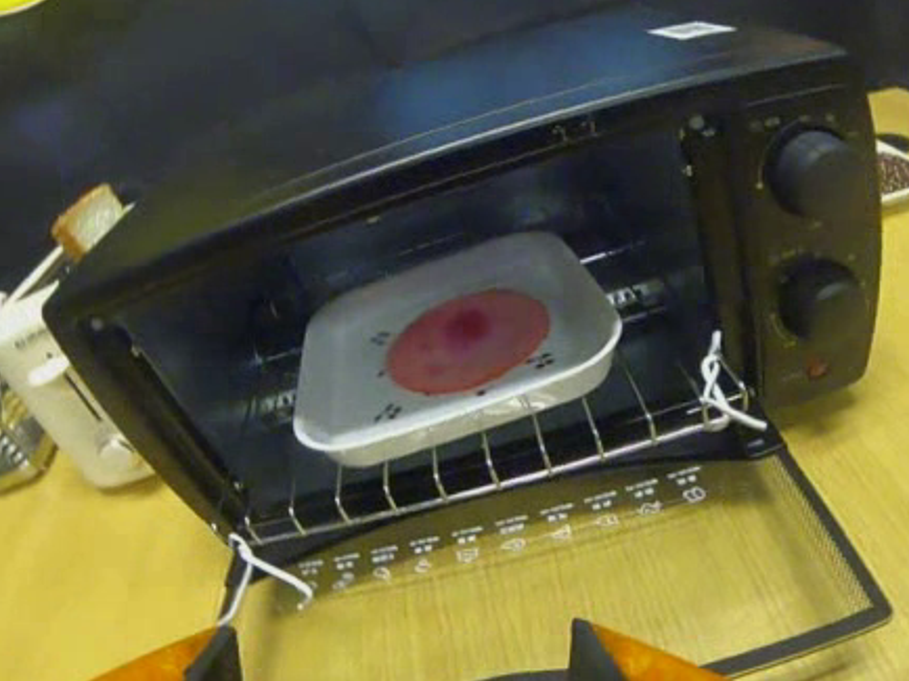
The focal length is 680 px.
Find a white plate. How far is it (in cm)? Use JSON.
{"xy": [363, 420], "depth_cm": 29.4}
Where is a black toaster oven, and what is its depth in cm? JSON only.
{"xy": [633, 133], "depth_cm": 20.9}
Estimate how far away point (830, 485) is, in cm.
25.7
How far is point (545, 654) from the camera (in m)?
0.233
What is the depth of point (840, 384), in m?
0.273
